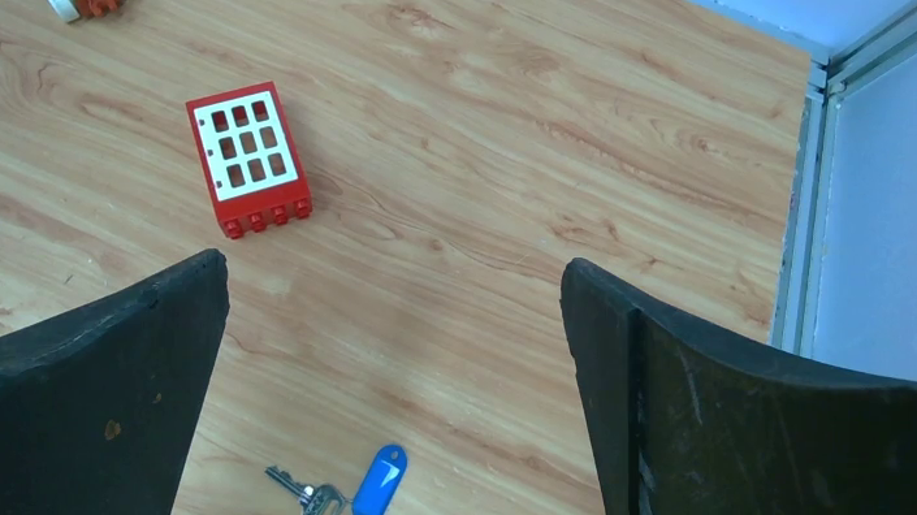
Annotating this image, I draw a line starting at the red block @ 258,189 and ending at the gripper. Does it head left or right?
right

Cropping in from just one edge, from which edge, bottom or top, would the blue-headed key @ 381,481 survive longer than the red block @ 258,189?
top

